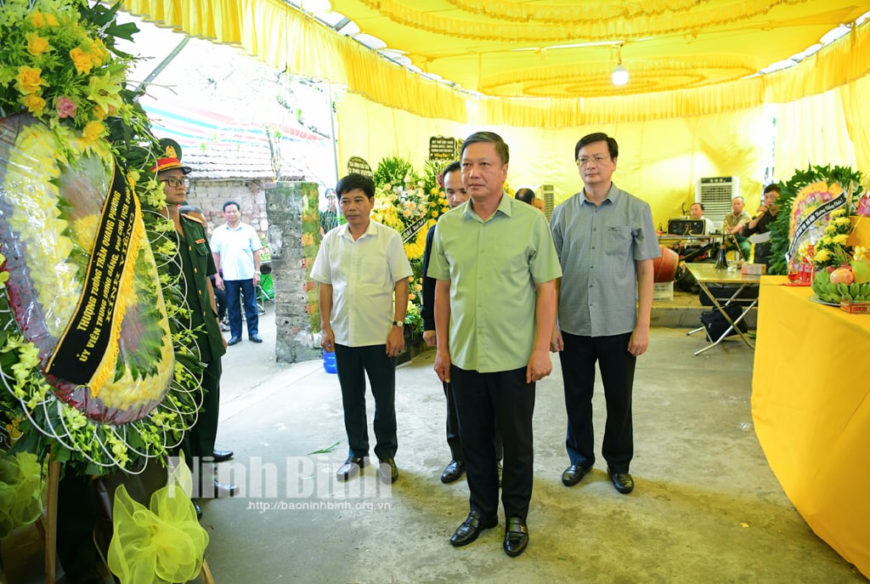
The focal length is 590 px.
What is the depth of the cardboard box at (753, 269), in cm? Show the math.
Endpoints: (741, 269), (766, 270)
Real span ~ 21.0 cm
Apparent span = sqrt((766 - 741)**2 + (270 - 269)**2) = 25 px
Distance = focal length * real span / apparent span = 590 * 21.0 / 25 = 495.6 cm
